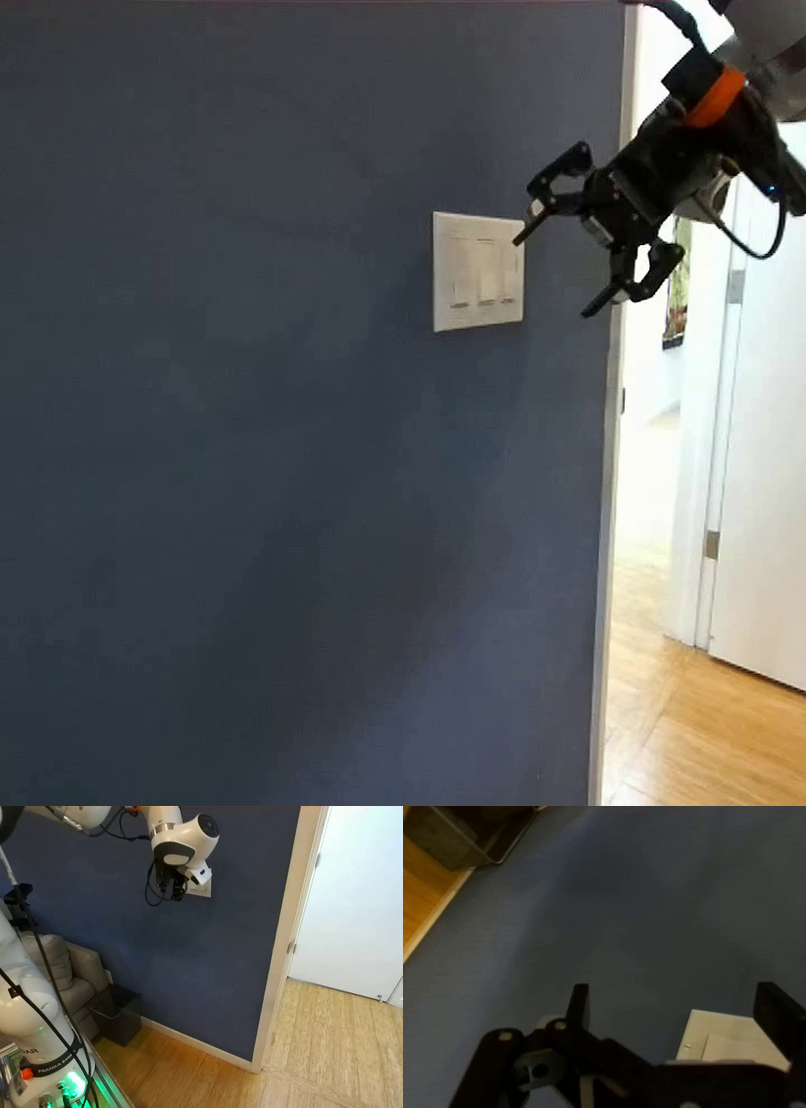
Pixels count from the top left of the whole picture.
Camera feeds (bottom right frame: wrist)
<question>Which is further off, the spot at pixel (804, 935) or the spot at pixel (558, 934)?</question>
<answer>The spot at pixel (558, 934)</answer>
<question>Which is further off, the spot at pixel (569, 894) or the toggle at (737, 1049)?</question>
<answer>The spot at pixel (569, 894)</answer>
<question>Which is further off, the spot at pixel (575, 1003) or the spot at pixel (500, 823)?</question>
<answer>The spot at pixel (500, 823)</answer>
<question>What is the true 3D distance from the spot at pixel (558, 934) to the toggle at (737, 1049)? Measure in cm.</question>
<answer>33.4 centimeters</answer>
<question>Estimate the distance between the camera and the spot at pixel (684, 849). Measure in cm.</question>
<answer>41.4 centimeters</answer>
